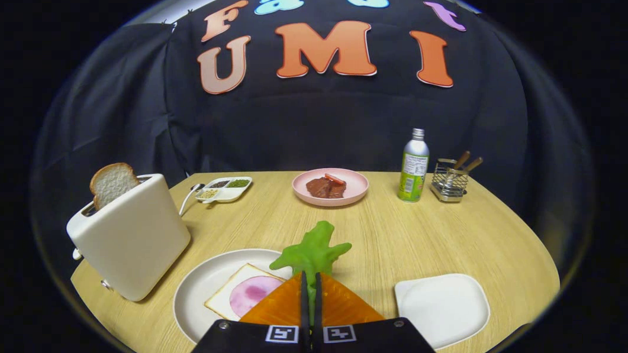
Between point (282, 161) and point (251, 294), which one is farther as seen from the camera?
point (282, 161)

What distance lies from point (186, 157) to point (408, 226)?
3.591 feet

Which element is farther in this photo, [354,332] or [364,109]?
[364,109]

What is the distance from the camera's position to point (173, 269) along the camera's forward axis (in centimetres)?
23.6

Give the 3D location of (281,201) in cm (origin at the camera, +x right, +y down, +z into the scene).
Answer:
(-8.6, 7.4, 50.0)

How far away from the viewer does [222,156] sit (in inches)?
36.16

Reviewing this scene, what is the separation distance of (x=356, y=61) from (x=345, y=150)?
0.411 metres

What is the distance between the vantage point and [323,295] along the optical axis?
9.6 cm

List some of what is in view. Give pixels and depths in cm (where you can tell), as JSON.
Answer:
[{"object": "pink plate", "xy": [308, 194]}, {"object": "wire caddy", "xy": [448, 181]}, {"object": "leafy greens", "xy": [314, 252]}, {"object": "white round plate", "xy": [195, 288], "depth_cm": 18.7}, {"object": "green bottle", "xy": [414, 169], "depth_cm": 41.7}, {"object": "white square tray", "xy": [443, 309], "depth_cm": 14.0}]

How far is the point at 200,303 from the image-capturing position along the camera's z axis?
16.7cm

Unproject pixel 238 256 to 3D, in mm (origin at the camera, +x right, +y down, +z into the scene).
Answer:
(-117, 139, 257)

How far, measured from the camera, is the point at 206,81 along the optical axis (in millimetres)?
741

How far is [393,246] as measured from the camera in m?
0.297

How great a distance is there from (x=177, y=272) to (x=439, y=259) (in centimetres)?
44.5

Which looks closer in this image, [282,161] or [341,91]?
[341,91]

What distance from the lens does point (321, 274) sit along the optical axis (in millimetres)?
127

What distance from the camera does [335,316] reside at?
2.87 inches

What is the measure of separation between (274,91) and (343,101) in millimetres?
277
